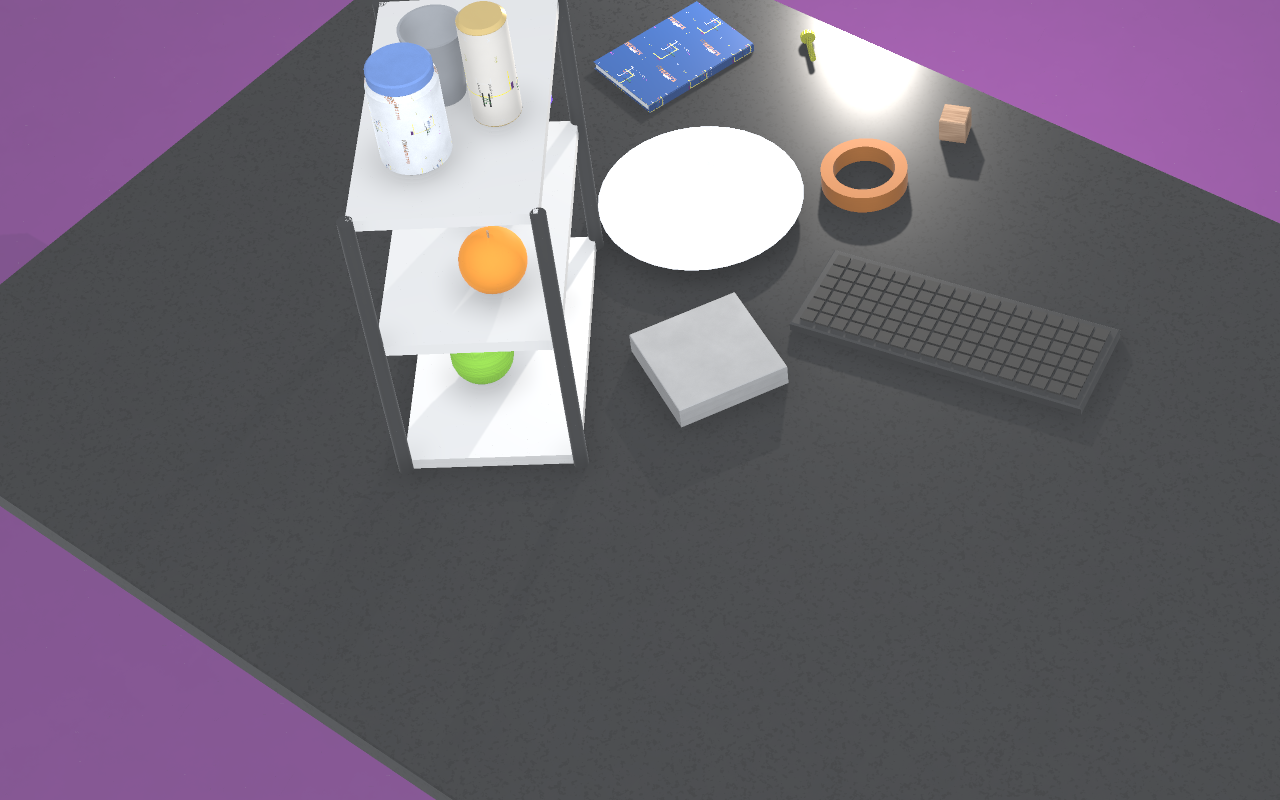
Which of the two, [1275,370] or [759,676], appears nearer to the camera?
[759,676]

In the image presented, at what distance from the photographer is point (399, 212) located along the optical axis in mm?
2713

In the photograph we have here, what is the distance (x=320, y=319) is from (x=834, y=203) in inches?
25.18

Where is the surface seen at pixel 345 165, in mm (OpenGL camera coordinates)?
(-374, 298, -3355)

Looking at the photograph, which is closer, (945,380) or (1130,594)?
(1130,594)

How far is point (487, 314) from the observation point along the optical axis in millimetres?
2869

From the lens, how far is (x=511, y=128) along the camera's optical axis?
2782mm

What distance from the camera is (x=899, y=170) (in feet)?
10.55

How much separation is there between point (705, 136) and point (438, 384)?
502 mm

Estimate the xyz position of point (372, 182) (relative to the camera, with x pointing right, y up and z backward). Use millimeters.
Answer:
(-278, 226, -2747)

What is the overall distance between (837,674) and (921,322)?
494 millimetres

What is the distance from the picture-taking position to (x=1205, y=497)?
112.89 inches

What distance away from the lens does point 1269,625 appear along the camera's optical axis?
2.75m

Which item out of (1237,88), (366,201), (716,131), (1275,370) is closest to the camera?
(366,201)

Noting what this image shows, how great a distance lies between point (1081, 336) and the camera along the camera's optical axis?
3.02 metres

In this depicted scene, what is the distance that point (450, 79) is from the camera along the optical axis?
2.79m

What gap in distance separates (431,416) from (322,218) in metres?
0.39
